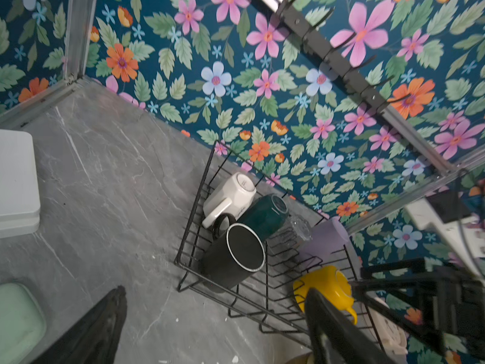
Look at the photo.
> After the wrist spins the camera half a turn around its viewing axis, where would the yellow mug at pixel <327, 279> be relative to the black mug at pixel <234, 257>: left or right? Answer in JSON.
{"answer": "left"}
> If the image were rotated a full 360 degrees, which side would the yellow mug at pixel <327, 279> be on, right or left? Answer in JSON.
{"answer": "right"}
